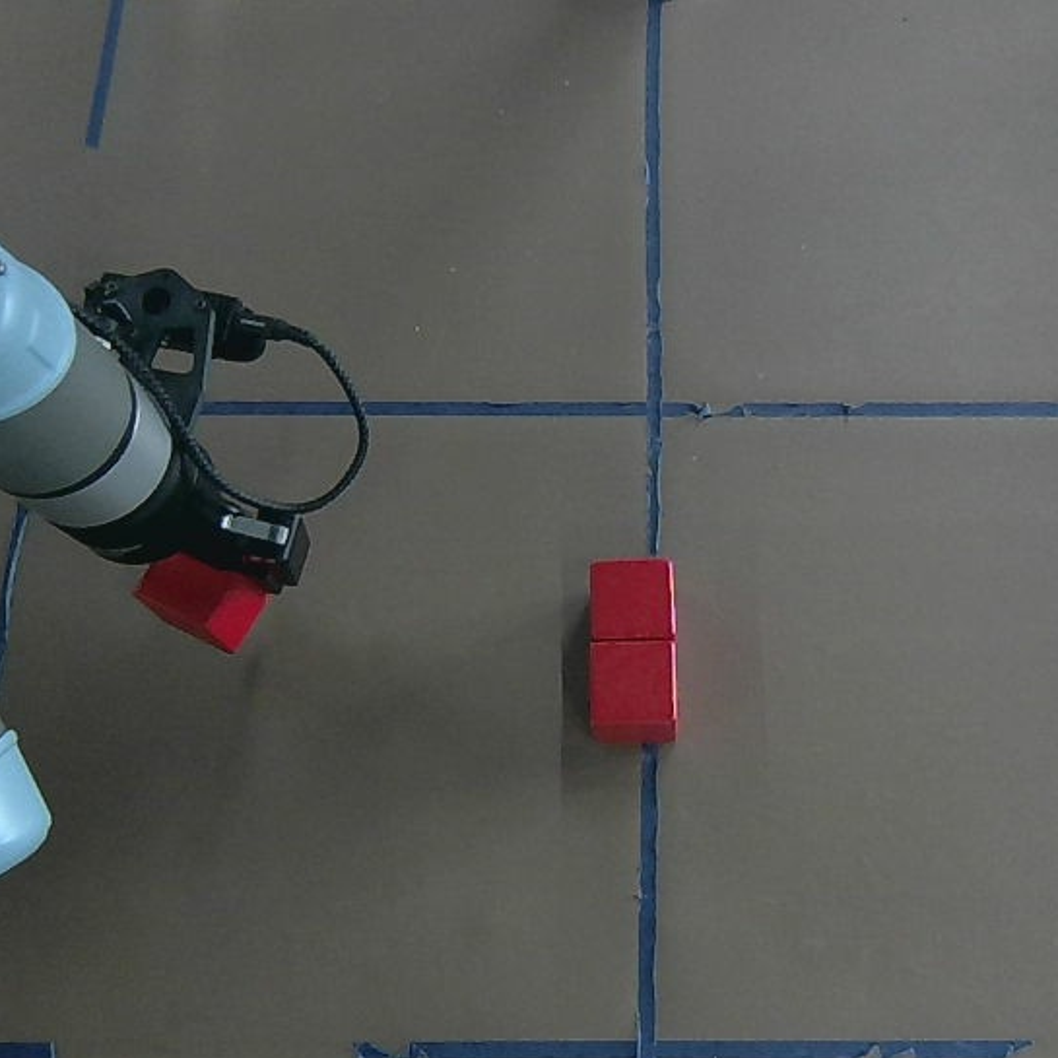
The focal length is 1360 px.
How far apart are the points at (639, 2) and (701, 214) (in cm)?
19.3
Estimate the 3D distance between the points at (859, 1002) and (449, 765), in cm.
27.5
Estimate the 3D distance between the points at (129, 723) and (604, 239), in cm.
44.5
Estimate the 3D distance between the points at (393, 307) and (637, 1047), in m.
0.507
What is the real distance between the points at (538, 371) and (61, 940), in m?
0.449
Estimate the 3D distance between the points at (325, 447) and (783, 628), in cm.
32.1
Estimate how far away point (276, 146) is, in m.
0.971
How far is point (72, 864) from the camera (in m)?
0.789
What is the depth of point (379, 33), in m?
1.007
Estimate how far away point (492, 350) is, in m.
0.910
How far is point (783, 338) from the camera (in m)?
0.922
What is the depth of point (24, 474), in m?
0.553
